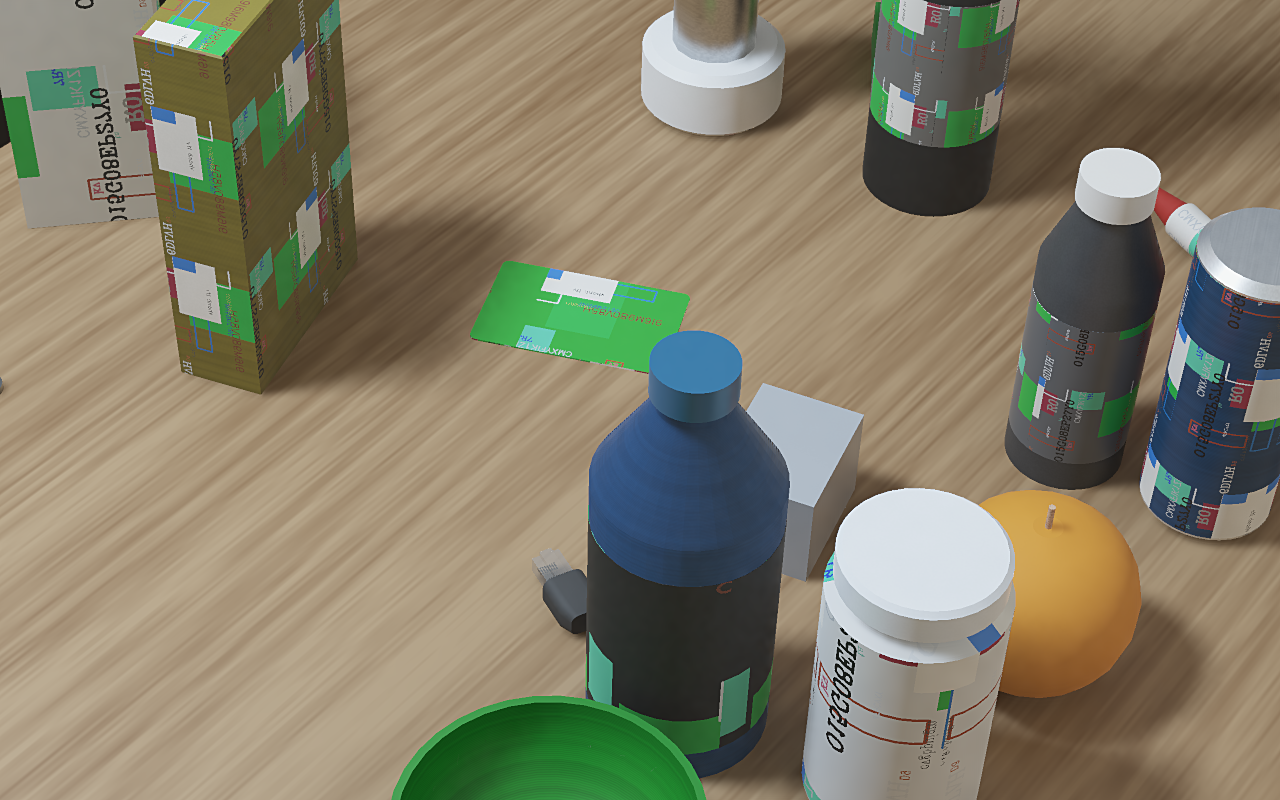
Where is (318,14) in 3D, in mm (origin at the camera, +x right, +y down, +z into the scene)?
(-128, -154, 957)

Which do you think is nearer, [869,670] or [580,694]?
[869,670]

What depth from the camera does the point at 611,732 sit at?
0.836m

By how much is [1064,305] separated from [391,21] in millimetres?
435

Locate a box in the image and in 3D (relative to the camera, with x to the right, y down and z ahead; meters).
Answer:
[248, 175], at (-0.153, -0.087, 0.934)

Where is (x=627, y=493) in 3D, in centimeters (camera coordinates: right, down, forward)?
(-0.4, 3.1, 78.4)

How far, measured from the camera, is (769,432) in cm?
93.5

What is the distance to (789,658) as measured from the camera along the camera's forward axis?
0.907 metres

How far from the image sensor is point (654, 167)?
1.122m

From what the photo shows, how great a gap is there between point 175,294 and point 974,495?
0.336 m

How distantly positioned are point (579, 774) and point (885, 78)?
14.85 inches

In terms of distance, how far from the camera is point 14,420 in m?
0.989

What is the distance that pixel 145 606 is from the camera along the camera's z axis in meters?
0.917

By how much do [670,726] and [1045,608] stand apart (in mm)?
139

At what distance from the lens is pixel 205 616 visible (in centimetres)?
91.5

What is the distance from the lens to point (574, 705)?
2.736 ft

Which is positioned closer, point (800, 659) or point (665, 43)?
point (800, 659)
